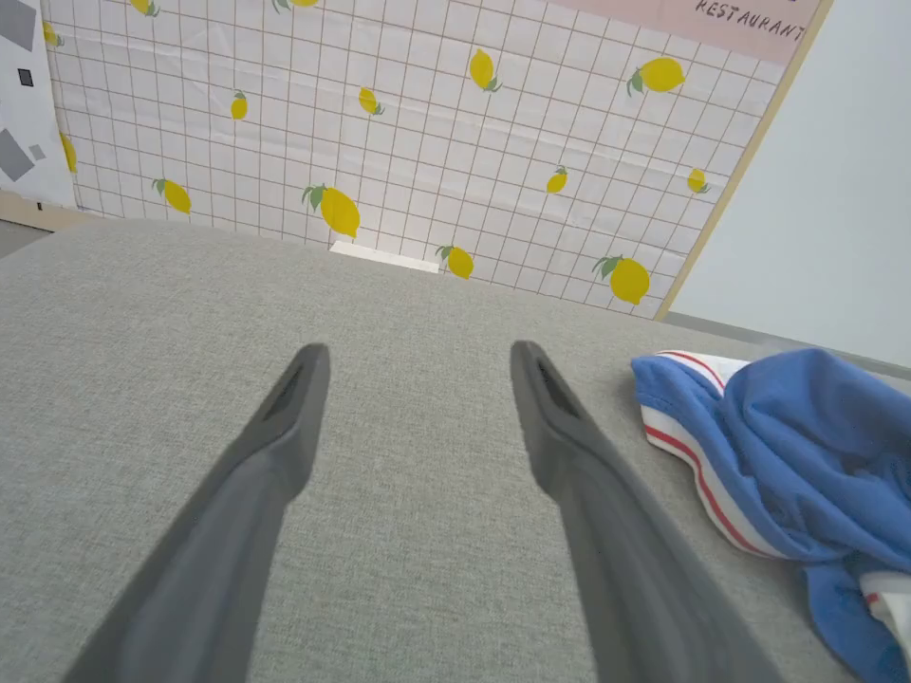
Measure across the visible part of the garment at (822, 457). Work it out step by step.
Physical size ≈ 13.0 cm
Edges: (822, 351), (822, 636)
Apparent size = 636 - 351 = 285 px
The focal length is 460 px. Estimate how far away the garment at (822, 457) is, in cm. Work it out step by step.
Depth = focal length · physical size / apparent size = 460 · 13.0 / 285 = 21.0 cm
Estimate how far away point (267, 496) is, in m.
0.076
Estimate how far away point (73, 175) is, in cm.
95.4
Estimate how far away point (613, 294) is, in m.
0.938
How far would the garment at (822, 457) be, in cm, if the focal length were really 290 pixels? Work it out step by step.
Depth = focal length · physical size / apparent size = 290 · 13.0 / 285 = 13.2 cm
